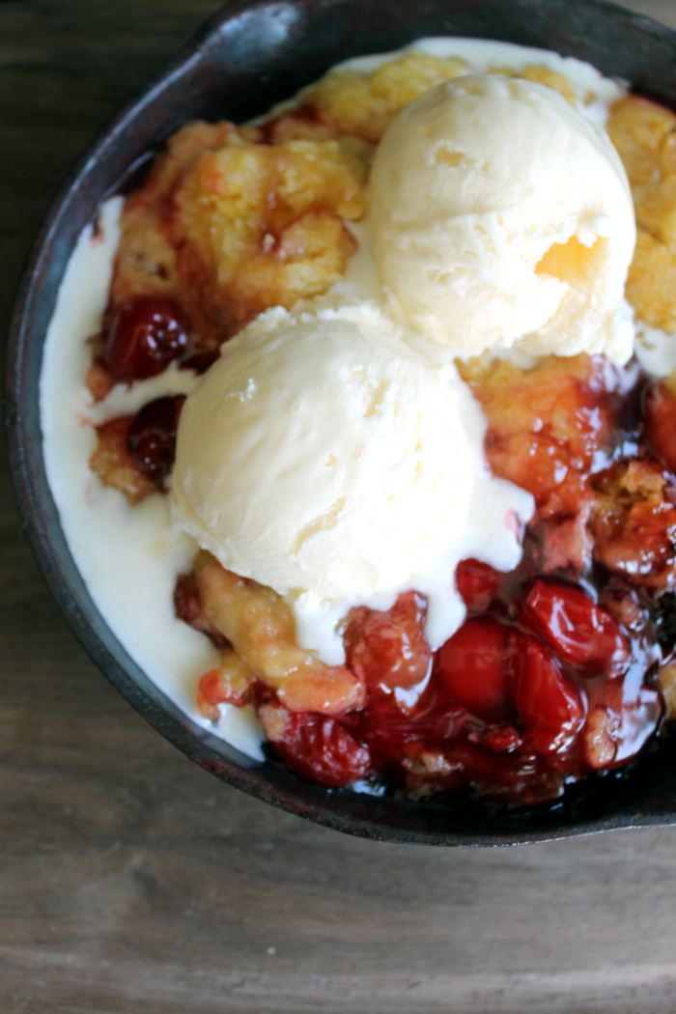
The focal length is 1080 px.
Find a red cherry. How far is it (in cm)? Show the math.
Location: (544, 696)
Opposite edges: (515, 631), (564, 751)
Apparent span = √((564 − 515)² + (751 − 631)²) = 130 px
Actual span ≈ 2.3 cm
Depth = focal length × actual span / apparent span = 1080 × 2.3 / 130 = 19.1 cm
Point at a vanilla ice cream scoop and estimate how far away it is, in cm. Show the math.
Location: (324, 463)
Opposite edges: (251, 325), (394, 593)
Apparent span = √((394 − 251)² + (593 − 325)²) = 304 px
Actual span ≈ 5.2 cm
Depth = focal length × actual span / apparent span = 1080 × 5.2 / 304 = 18.5 cm
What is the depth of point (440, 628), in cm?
19.5
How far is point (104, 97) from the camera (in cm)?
22.9
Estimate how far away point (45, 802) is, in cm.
21.8
